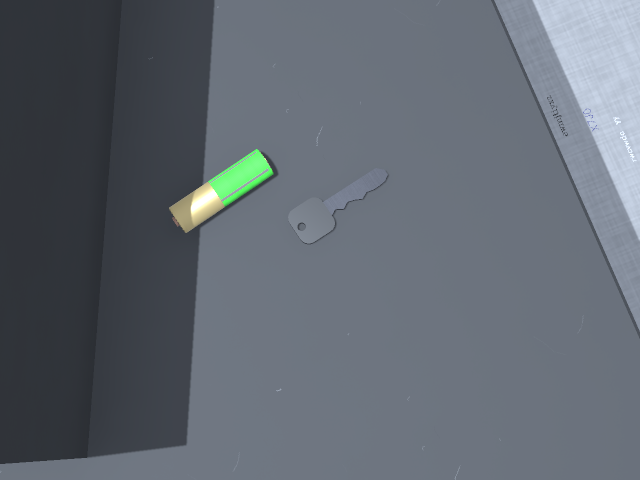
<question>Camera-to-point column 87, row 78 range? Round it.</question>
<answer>0.52 m.</answer>
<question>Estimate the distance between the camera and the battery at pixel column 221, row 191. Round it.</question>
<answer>0.56 m.</answer>
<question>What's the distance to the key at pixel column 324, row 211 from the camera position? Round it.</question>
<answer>0.57 m.</answer>
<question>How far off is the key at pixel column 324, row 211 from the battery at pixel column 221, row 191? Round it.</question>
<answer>0.05 m.</answer>
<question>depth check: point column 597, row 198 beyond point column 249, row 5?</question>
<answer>Yep.</answer>
